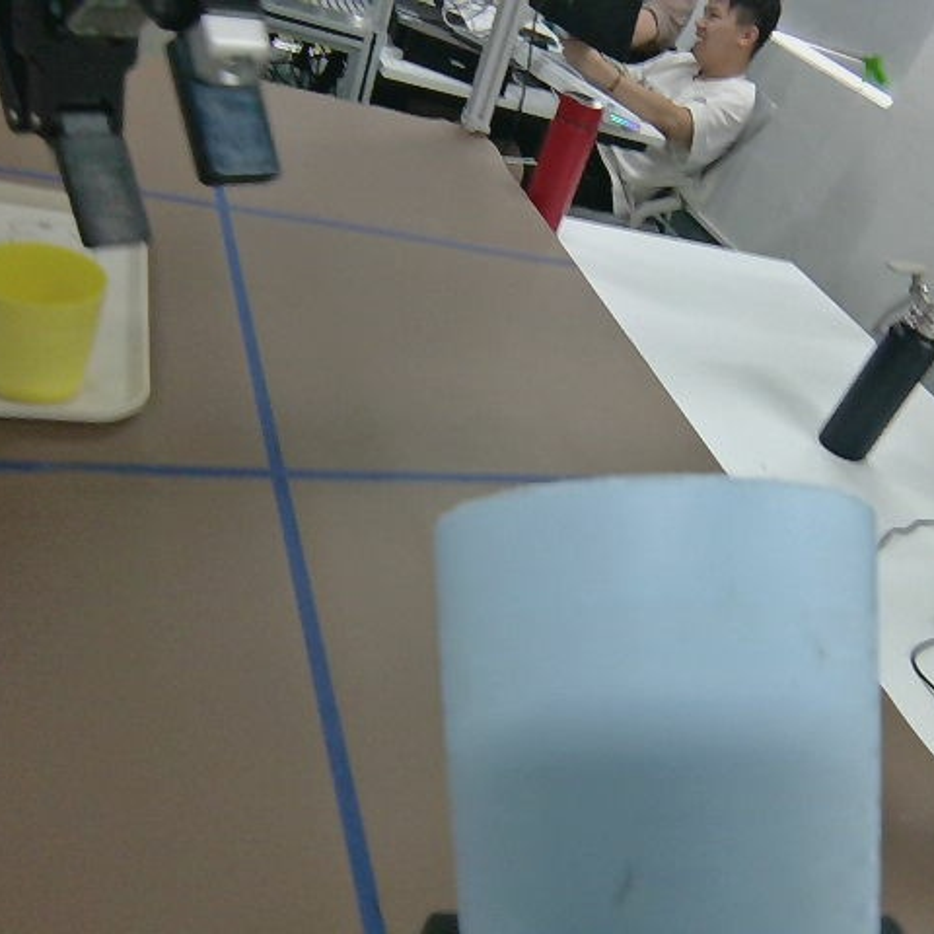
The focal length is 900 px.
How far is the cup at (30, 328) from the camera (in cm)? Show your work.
True span: about 10.1 cm
Edge pixels: (25, 402), (38, 243)
Span in pixels = sqrt((38 - 25)^2 + (402 - 243)^2) = 160 px
Distance from the camera = focal length * true span / span in pixels = 900 * 10.1 / 160 = 56.8 cm
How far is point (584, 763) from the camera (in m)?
0.102
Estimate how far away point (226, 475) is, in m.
0.590
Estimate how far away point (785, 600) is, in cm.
10.7
